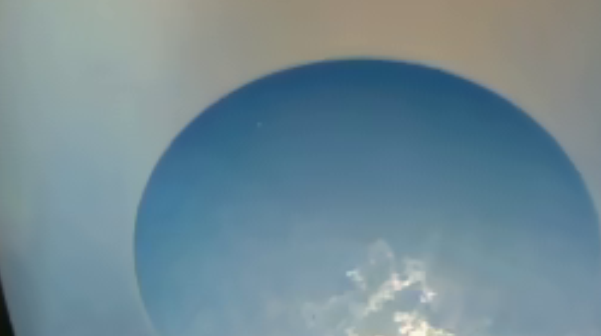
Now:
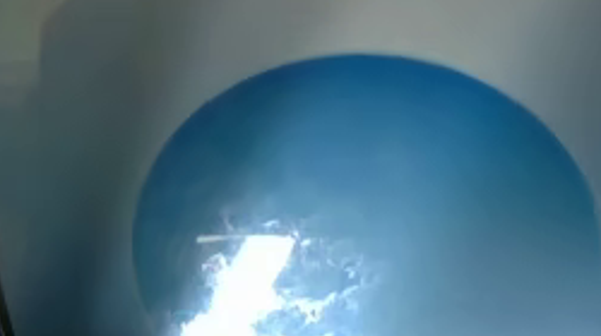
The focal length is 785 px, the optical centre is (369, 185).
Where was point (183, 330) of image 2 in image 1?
moved
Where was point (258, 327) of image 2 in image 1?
moved
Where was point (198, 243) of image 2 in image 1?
moved
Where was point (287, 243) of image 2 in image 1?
moved
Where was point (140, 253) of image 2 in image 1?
moved
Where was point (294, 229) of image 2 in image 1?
moved
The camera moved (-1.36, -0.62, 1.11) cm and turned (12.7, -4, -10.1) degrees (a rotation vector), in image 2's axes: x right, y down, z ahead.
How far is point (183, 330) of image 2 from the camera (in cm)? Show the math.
In image 1: it moved, so can't triangulate
Estimated depth ≈ 8.7 cm
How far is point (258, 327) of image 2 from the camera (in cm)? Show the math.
In image 1: it moved, so can't triangulate
Estimated depth ≈ 8.7 cm
